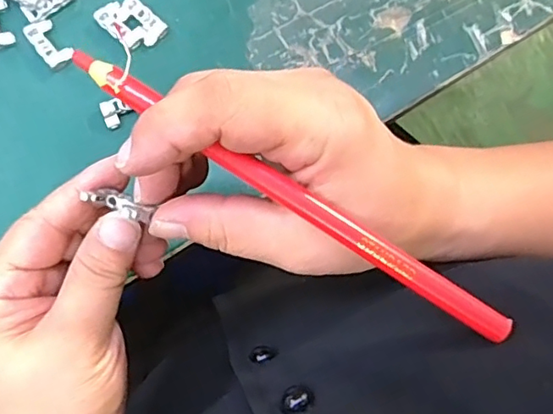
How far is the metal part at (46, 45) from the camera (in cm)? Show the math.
Edges: (30, 23), (62, 65)
Actual size parallel to the image plane ≈ 3.0 cm
Apparent size = sqrt((62 - 30)^2 + (65 - 23)^2) = 53 px
Focal length ≈ 540 px
Depth = focal length * actual size / apparent size = 540 * 3.0 / 53 = 30.6 cm
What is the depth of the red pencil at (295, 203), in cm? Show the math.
Edges: (73, 55), (509, 336)
Actual size parallel to the image plane ≈ 16.8 cm
Apparent size = sqrt((509 - 73)^2 + (336 - 55)^2) = 519 px
Depth = focal length * actual size / apparent size = 540 * 16.8 / 519 = 17.5 cm
